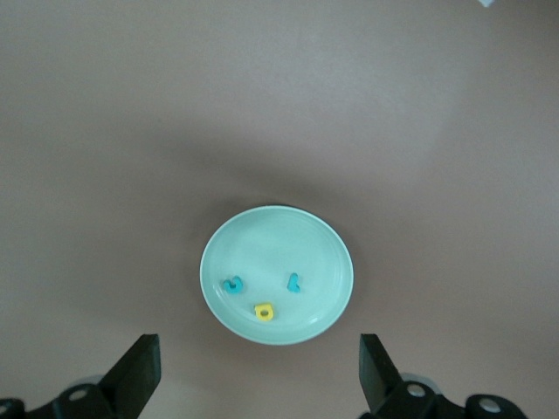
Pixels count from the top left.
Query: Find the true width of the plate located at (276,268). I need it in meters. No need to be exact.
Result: The plate located at (276,268) has a width of 0.20 m.
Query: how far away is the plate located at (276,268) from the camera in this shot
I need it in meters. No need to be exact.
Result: From the look of it, the plate located at (276,268) is 0.46 m from the camera.
